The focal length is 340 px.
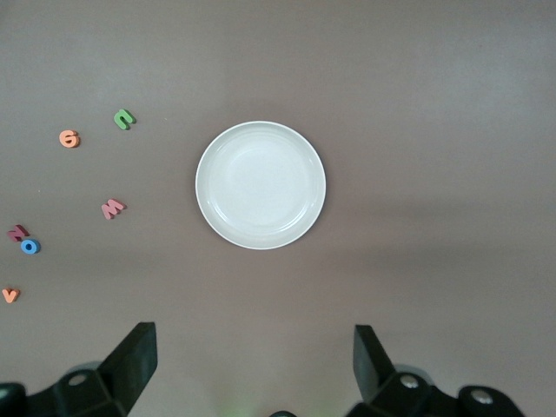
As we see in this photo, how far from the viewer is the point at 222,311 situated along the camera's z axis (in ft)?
1.93

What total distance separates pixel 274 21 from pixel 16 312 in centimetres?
65.2

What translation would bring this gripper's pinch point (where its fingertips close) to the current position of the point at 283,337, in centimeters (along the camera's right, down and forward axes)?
(1.7, 16.9, 43.7)

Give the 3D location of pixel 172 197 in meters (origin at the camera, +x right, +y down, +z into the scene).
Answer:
(-0.174, -0.020, 0.541)

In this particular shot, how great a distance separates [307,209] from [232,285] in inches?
7.30

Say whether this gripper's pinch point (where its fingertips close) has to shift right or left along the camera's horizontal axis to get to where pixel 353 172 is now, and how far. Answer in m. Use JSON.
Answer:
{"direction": "right", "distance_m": 0.126}

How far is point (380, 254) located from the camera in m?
0.56

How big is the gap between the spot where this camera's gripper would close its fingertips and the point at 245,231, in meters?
0.39

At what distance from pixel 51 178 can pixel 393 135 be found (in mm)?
544

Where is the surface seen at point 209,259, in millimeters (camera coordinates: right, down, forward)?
(-118, 83, 566)

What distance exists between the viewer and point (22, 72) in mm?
495

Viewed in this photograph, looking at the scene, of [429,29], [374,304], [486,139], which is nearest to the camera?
[429,29]

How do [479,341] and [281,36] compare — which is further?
[479,341]

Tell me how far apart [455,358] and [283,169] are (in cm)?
46.7

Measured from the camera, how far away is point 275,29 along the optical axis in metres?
0.48

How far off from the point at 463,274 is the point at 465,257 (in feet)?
0.10

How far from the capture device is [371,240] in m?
0.56

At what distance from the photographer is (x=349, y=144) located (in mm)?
522

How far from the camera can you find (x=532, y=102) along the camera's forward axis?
508 mm

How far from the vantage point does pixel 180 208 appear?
1.792 feet

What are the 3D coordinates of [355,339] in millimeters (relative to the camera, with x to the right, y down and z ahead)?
(32, 56, 144)

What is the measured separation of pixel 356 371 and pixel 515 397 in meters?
0.69

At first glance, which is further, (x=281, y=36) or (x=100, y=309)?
(x=100, y=309)

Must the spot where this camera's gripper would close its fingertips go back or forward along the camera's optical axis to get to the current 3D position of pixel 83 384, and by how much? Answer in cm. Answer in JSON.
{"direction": "back", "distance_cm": 6.0}

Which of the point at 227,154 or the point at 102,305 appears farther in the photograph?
the point at 102,305

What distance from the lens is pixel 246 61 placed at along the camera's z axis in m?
0.49

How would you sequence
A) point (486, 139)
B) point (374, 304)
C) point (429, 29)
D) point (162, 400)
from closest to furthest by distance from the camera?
point (429, 29)
point (486, 139)
point (374, 304)
point (162, 400)
